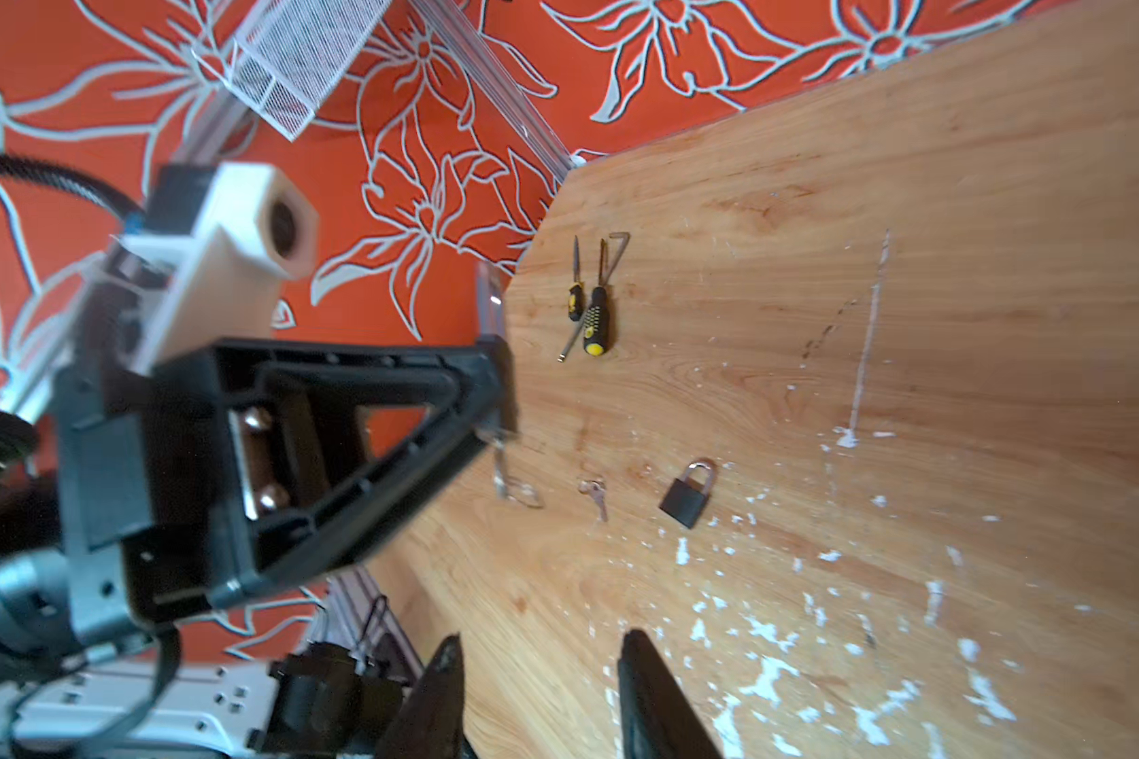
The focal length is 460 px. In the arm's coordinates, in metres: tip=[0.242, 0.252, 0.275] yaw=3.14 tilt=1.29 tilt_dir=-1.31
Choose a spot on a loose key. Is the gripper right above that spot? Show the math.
Loose key: pixel (598, 495)
Going straight down, the gripper lands at: (873, 753)
Error right in the picture ≈ -0.154 m
Error up in the picture ≈ 0.201 m
Picture right, in the arm's axes = (cos(yaw), sin(yaw)) = (cos(3.14), sin(3.14)) = (-1.000, 0.002)
Picture up, in the arm's axes = (-sin(yaw), cos(yaw)) = (-0.002, -1.000)
Move = error right × picture right + error up × picture up = -0.154 × (-1.000, 0.002) + 0.201 × (-0.002, -1.000) = (0.154, -0.201) m
Goal = tip + move = (0.242, 0.252) + (0.154, -0.201) = (0.396, 0.051) m
Length of the move = √(0.154² + (-0.201)²) = 0.253 m
Lined up (within 0.02 m)? 0.253 ≥ 0.02, so no
